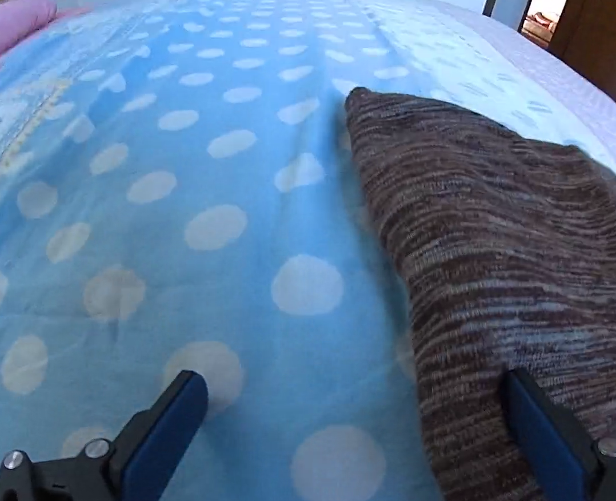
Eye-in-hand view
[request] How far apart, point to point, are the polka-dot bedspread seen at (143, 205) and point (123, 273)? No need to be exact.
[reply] 45 mm
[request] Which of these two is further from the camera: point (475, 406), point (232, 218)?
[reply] Point (232, 218)
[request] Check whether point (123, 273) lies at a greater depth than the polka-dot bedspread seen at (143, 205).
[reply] No
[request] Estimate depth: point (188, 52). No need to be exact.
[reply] 326 mm
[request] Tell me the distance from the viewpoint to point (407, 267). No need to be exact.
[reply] 126 mm
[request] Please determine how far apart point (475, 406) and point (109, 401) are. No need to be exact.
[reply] 126 mm
